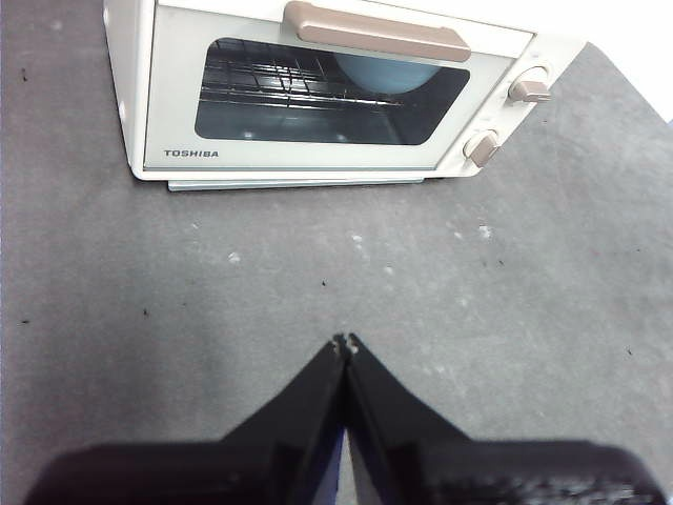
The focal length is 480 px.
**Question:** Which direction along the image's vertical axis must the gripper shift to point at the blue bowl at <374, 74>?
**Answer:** up

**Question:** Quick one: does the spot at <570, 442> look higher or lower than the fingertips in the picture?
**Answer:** lower

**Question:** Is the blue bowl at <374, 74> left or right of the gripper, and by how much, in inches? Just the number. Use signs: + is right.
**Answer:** 0.9

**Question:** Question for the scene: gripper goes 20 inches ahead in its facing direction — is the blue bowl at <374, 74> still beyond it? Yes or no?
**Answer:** no

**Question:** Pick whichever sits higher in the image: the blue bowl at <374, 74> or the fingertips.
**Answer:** the blue bowl at <374, 74>

